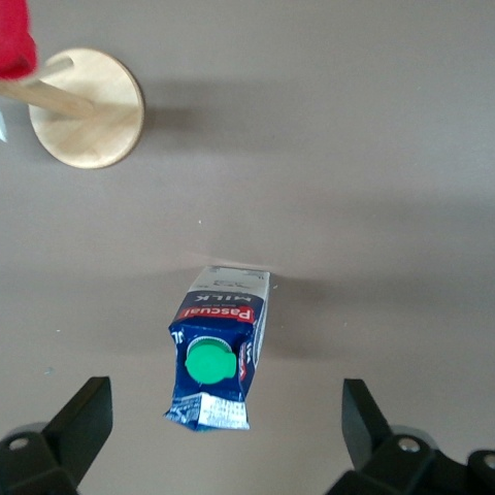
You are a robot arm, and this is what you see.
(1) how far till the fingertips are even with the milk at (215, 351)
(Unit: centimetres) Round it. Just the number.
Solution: 11
